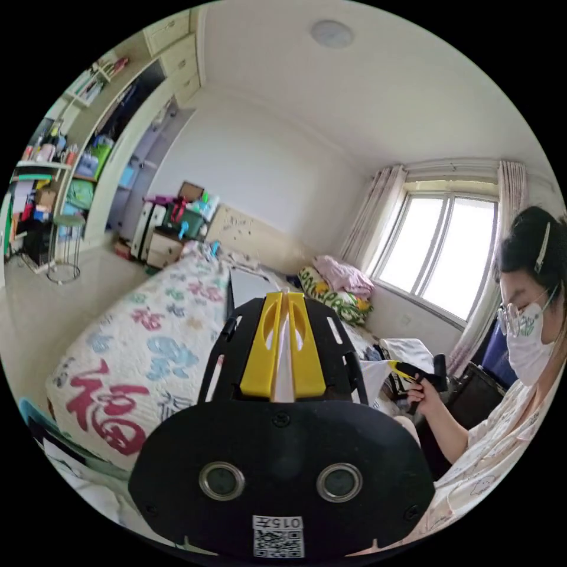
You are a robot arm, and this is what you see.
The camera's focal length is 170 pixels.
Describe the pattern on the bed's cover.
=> Colourful Chinese characters on white
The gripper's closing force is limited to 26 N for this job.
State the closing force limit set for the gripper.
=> The gripper's closing force is limited to 26 N.
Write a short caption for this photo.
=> A fisheye view from a black and yellow gripper shows a bedroom with a large bed and a masked person seated at the right.
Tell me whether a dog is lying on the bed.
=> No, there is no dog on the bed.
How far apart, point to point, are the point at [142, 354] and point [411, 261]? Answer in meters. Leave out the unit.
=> 3.51
